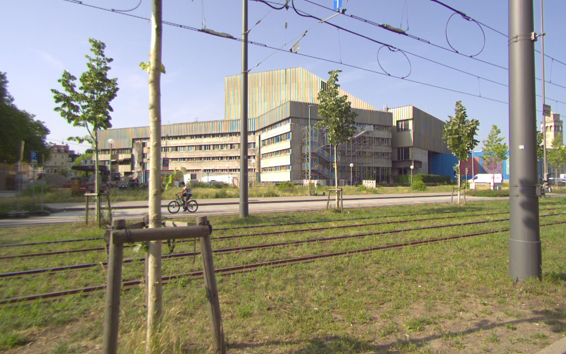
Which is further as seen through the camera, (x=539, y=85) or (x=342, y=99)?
(x=342, y=99)

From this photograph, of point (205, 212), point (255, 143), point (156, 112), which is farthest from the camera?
point (255, 143)

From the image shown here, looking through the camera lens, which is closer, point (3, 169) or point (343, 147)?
point (3, 169)

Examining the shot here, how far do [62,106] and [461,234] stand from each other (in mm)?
12428

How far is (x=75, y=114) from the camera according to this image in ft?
32.4

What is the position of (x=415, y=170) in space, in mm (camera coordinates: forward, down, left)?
(64457, -1226, -26089)

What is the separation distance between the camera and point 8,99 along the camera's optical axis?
67901 millimetres

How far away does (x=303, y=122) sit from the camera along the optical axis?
62.3 meters

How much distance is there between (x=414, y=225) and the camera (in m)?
10.1

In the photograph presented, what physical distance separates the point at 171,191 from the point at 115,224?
63.8ft

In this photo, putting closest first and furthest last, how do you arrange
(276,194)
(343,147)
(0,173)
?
1. (276,194)
2. (0,173)
3. (343,147)

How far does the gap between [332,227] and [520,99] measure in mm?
6126

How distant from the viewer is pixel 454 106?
20940 millimetres

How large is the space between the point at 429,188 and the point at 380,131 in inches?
1201

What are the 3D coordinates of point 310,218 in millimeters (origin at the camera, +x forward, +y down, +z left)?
(11933, 1459, -999)

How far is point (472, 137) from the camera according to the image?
20267mm

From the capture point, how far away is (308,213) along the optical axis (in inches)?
541

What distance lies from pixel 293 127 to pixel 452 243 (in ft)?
180

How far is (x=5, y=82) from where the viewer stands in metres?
61.6

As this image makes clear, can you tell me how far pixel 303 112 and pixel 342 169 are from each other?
13.6 m

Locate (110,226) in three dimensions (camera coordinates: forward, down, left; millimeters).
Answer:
(9831, 1419, 5172)

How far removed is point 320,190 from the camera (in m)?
32.6

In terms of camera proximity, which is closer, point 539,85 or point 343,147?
point 539,85
